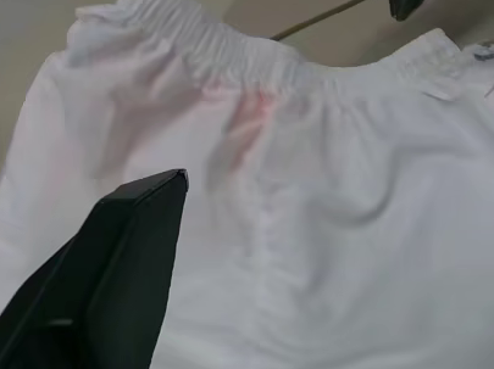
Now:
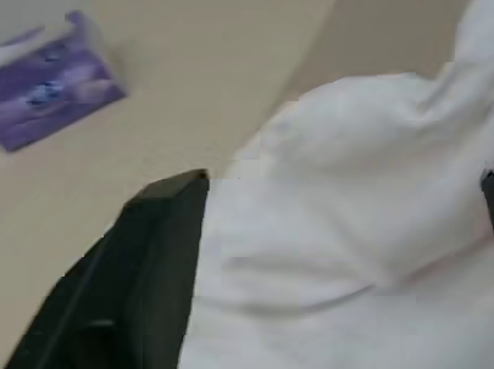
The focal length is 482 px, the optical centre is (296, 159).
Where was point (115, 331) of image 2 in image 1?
on the gripper
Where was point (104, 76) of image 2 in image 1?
out of view
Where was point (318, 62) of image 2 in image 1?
hidden
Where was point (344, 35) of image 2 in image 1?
hidden
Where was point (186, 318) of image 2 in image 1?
on the gripper
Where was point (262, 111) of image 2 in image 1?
hidden
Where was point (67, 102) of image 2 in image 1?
out of view
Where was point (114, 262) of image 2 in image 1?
on the gripper
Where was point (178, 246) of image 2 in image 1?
on the gripper
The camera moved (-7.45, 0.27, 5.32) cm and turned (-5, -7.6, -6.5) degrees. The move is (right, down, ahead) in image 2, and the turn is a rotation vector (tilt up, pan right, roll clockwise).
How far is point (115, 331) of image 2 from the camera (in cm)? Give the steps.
Match in image 1: it moves with the camera, so can't triangulate
Depth ≈ 5.9 cm
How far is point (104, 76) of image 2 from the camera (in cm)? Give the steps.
Match in image 1: out of view, so can't triangulate
Depth ≈ 42.4 cm
